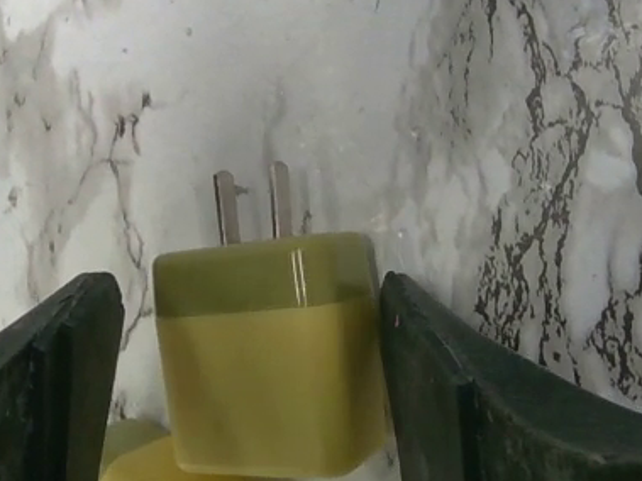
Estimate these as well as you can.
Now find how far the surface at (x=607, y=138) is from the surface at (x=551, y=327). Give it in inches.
I get 1.5in.
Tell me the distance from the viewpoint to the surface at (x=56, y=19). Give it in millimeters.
About 197mm.
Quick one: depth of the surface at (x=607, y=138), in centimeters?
Around 13.8cm.
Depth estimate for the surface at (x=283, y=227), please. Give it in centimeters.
Approximately 16.7cm.
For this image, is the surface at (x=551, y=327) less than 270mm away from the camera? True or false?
True.
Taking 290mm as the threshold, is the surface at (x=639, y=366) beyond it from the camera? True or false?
False.
